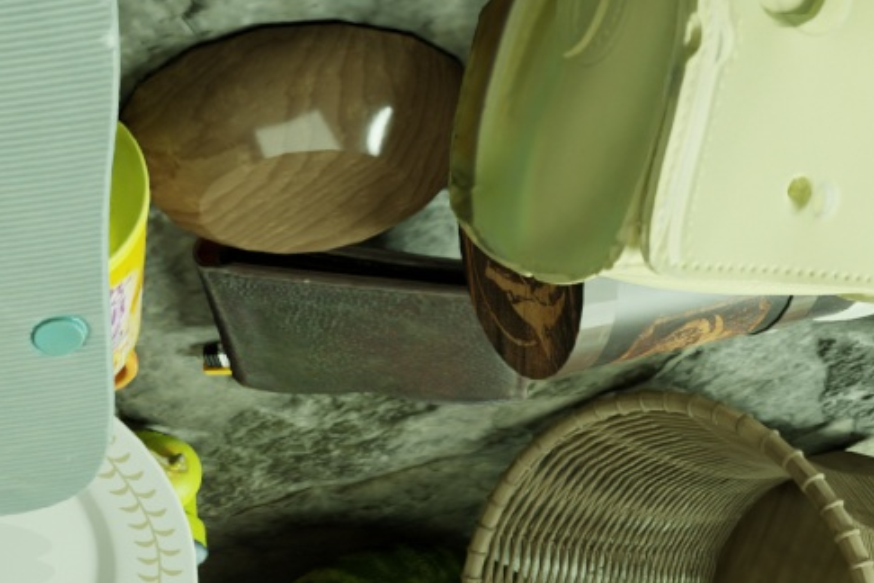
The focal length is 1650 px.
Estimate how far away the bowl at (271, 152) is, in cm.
52.6
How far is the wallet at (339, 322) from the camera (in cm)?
61.1
